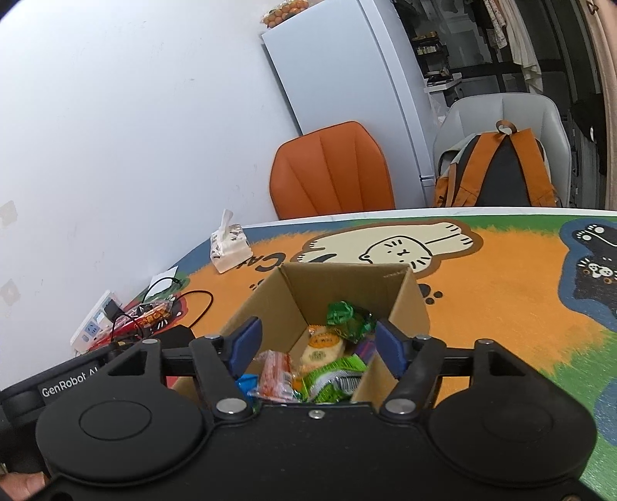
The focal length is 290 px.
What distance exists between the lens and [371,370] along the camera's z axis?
168 millimetres

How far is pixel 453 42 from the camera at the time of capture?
2168mm

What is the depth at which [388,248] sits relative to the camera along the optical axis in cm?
46.6

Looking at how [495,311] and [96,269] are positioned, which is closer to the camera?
[495,311]

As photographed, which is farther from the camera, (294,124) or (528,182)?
(294,124)

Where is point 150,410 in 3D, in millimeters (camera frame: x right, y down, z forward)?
(-36, 34, 48)

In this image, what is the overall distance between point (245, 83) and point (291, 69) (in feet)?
0.70

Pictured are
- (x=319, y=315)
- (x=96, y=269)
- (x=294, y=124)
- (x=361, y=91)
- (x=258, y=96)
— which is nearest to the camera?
(x=319, y=315)

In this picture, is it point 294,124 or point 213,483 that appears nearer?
point 213,483

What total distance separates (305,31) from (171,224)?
91.7 cm

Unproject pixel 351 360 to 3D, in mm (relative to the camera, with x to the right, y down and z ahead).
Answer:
(30, 90, 232)

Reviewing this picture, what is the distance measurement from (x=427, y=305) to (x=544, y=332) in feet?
0.49

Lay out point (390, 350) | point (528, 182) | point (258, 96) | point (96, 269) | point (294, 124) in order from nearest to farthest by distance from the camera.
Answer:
point (390, 350) → point (528, 182) → point (96, 269) → point (258, 96) → point (294, 124)

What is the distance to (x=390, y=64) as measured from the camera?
0.87 m

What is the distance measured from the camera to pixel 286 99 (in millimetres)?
1195

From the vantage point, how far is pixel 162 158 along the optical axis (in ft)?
2.57

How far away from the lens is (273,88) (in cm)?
112.8

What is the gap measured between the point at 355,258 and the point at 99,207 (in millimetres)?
705

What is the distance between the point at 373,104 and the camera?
100.0cm

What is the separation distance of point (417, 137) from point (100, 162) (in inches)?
43.00

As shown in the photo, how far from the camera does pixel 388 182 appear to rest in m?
1.02

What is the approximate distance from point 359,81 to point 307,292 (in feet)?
3.21

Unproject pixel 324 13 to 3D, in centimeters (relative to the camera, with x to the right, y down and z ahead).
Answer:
(3.2, -94.2, 83.4)
